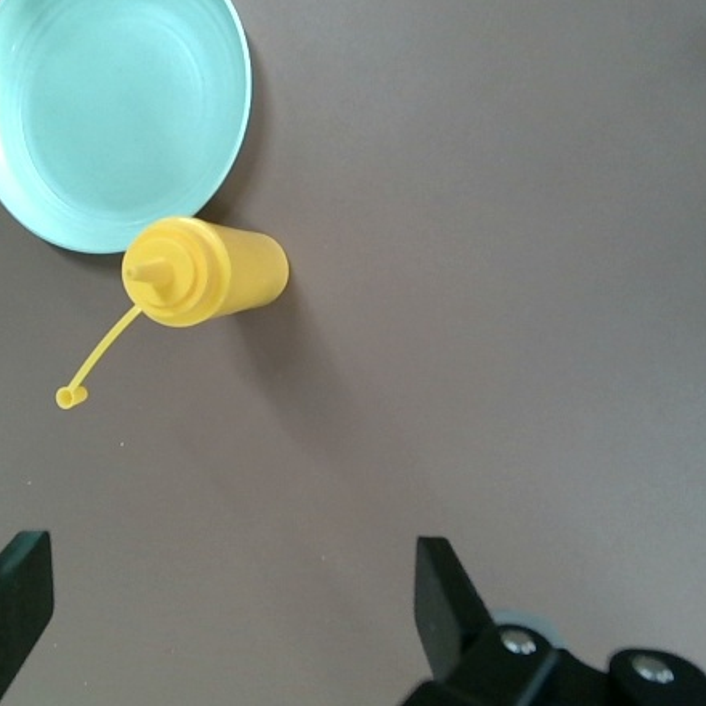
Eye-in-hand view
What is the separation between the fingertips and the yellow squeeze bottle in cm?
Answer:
It's 12.1 centimetres.
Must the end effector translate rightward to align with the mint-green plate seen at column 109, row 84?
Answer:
nope
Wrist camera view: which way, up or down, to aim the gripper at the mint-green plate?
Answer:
Head up to aim at the mint-green plate.
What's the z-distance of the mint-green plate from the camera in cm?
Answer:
Around 41.1 centimetres.
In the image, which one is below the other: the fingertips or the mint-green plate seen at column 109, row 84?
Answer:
The fingertips appear below the mint-green plate seen at column 109, row 84 in the image.
